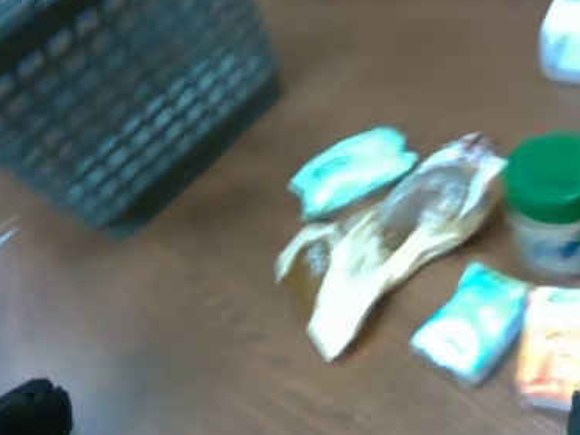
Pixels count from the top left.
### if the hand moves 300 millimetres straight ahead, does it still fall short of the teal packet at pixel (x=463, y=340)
No.

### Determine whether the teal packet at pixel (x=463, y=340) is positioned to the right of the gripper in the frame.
Yes.

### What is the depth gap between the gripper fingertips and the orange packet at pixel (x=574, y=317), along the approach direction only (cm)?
Approximately 19.1 centimetres.

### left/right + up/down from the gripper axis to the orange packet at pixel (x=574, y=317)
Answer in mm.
152 millimetres to the right; 113 millimetres down.

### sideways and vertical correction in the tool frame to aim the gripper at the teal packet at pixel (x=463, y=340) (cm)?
8.8 centimetres to the right; 13.9 centimetres down.

